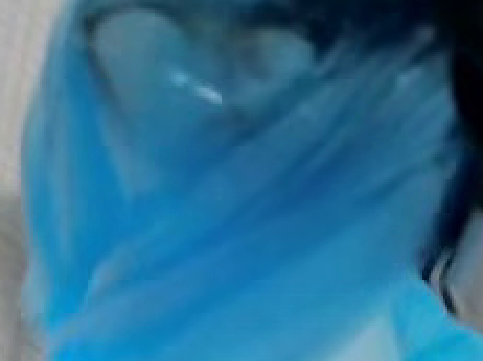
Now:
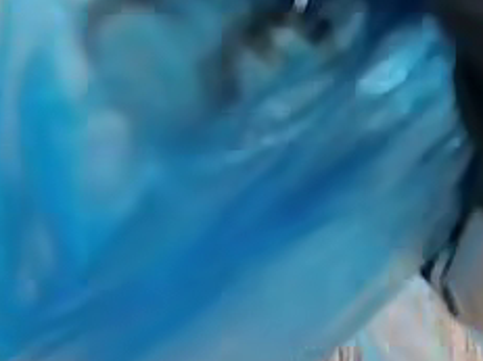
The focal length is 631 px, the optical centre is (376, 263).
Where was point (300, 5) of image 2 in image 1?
moved
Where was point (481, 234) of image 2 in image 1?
on the gripper
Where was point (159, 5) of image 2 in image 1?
moved
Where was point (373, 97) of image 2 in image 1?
moved
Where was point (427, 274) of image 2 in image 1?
on the gripper
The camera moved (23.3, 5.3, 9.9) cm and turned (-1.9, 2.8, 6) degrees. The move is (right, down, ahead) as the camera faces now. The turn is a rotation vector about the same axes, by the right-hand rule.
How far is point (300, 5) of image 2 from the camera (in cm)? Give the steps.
In image 1: it moved, so can't triangulate
Depth by eye ≈ 7.6 cm
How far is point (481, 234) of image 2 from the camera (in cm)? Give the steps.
In image 1: it moves with the camera, so can't triangulate
Depth by eye ≈ 8.8 cm
